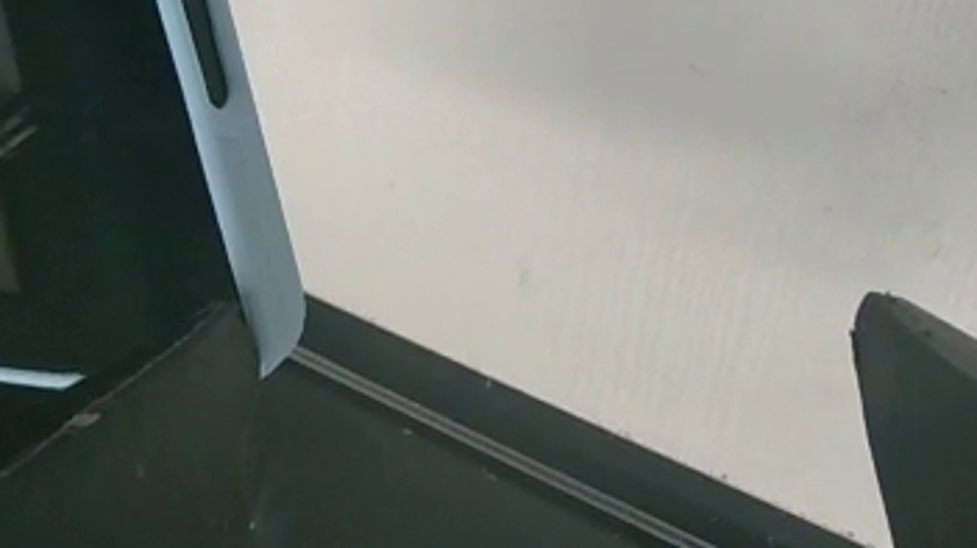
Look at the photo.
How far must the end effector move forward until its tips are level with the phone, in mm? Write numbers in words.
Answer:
twenty millimetres
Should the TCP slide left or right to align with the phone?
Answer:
left
